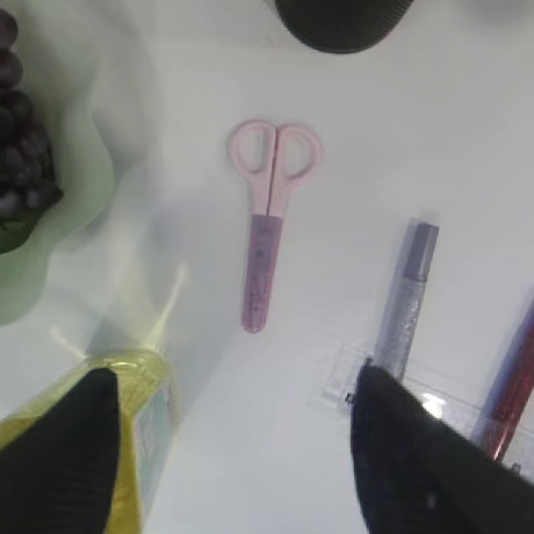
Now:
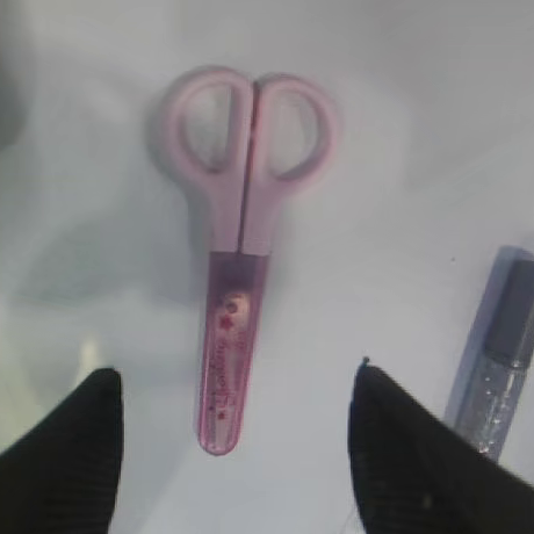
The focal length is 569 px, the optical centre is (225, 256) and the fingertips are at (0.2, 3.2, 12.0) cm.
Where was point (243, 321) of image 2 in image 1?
[269, 253]
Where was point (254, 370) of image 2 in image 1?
[275, 282]
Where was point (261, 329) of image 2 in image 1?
[279, 257]
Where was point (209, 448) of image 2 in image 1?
[248, 329]
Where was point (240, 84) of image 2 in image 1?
[269, 128]
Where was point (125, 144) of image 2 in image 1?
[208, 157]
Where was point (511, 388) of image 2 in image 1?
[419, 292]
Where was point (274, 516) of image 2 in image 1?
[285, 374]
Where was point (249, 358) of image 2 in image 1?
[272, 274]
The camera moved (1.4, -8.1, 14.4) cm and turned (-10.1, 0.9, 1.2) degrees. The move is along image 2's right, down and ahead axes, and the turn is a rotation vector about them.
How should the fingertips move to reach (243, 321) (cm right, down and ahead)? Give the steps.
Match in image 1: (269, 253)
Lens distortion: small
Without the rotation = (269, 253) rotated by (10.1, -0.9, -1.2) degrees = (260, 151)
Disparity in y = 151 - 321 = -170 px
Pixels from centre = 151 - 256 = -105 px
Depth = (focal length × move down - pixels from centre × move ahead) / disparity = (569 × (-8.1) - (-105) × 14.4) / (-170) = (-4608.9 - (-1512)) / (-170) = -3096.9 / (-170) = 18.2 cm
Right of the camera = (x - centre x) × depth / focal length = (243 - 225) × 18.2 / 569 = 0.6 cm
Down from the camera = (y - centre y) × depth / focal length = (321 - 256) × 18.2 / 569 = 2.1 cm
From the fingertips = (right, down, depth) - fingertips = (0.6, 2.1, 18.2) - (0.2, 3.2, 12.0) = (0.4, -1.1, 6.2) cm
Between the fingers? no
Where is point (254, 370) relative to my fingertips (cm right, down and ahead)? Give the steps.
Match in image 1: (275, 282)
Lens distortion: small
Without the rotation = (275, 282) rotated by (10.1, -0.9, -1.2) degrees = (266, 180)
Disparity in y = 180 - 370 = -190 px
Pixels from centre = 180 - 256 = -76 px
Depth = (focal length × move down - pixels from centre × move ahead) / disparity = (569 × (-8.1) - (-76) × 14.4) / (-190) = (-4608.9 - (-1094.4)) / (-190) = -3514.5 / (-190) = 18.5 cm
Right of the camera = (x - centre x) × depth / focal length = (254 - 225) × 18.5 / 569 = 0.9 cm
Down from the camera = (y - centre y) × depth / focal length = (370 - 256) × 18.5 / 569 = 3.7 cm
From the fingertips = (right, down, depth) - fingertips = (0.9, 3.7, 18.5) - (0.2, 3.2, 12.0) = (0.7, 0.5, 6.5) cm
Between the fingers? no
